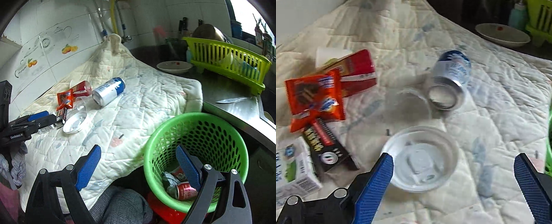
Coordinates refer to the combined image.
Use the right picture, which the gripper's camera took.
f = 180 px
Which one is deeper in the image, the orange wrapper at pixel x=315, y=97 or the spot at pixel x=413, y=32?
spot at pixel x=413, y=32
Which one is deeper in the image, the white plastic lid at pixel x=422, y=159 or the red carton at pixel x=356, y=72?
red carton
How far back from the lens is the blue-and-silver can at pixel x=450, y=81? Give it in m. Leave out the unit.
0.253
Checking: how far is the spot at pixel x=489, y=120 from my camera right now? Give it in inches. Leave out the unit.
10.7
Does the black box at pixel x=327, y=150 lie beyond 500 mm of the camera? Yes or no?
no
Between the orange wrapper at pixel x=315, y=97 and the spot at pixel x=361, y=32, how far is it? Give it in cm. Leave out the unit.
21.4
